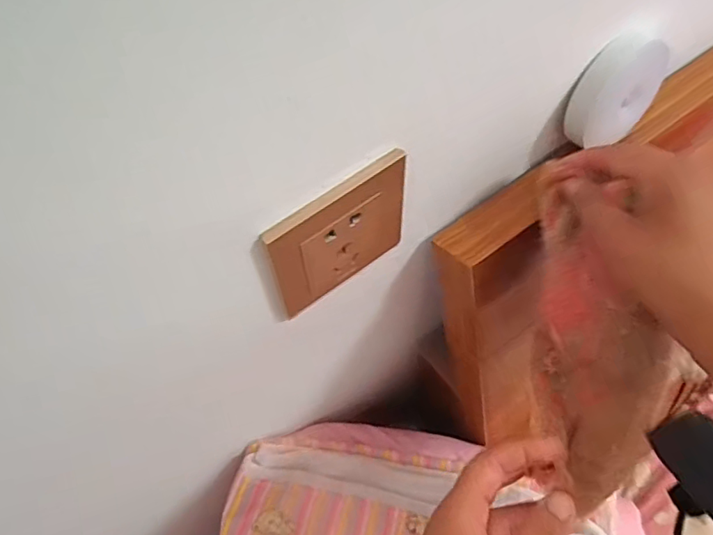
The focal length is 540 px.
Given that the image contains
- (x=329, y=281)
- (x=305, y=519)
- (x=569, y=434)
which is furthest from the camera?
(x=305, y=519)

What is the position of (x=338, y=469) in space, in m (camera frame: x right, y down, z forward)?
(-0.015, 0.172, 0.457)

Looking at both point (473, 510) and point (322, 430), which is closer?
point (473, 510)

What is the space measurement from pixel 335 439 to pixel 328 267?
0.826 feet

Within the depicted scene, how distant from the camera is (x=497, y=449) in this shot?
29.8 centimetres

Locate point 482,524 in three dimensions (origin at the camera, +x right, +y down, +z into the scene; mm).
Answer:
(64, 131, 274)

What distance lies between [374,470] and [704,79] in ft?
1.396

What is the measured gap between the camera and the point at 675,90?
436 millimetres

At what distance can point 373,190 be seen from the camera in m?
0.283

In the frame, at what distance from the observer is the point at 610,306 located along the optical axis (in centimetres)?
32.1

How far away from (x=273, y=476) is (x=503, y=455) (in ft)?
0.697

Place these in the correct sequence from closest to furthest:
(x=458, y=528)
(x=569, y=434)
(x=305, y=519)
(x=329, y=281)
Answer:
1. (x=458, y=528)
2. (x=329, y=281)
3. (x=569, y=434)
4. (x=305, y=519)

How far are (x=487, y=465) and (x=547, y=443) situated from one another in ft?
0.125

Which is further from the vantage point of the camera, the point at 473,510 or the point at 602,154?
the point at 602,154

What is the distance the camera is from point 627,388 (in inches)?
13.17

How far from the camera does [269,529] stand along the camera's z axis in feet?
1.429

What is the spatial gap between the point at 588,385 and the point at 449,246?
0.127m

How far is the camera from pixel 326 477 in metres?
0.451

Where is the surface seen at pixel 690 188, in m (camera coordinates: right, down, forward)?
(0.172, -0.041, 0.278)

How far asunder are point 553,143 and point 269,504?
1.175 feet

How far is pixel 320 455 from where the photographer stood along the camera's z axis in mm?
459

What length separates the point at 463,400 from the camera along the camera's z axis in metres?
0.494

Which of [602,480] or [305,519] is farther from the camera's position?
[305,519]
